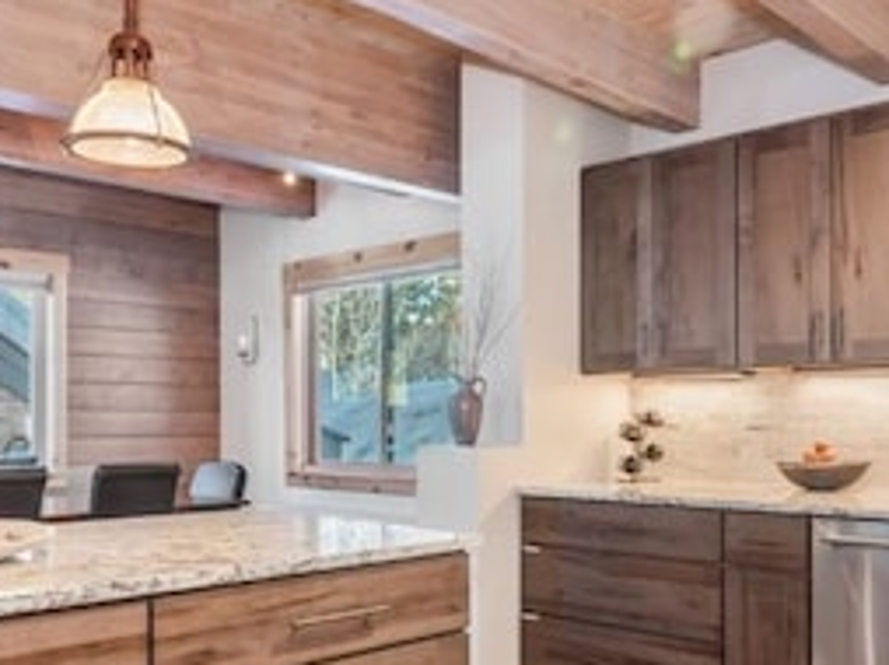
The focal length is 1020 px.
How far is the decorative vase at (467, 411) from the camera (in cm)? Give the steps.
Edges: (469, 377), (465, 447)
Actual size ≈ 27.8 cm
Size in the image = √((469 - 465)² + (447 - 377)²) = 70 px
Distance from the camera = focal length · actual size / size in the image = 1020 · 27.8 / 70 = 405.1 cm
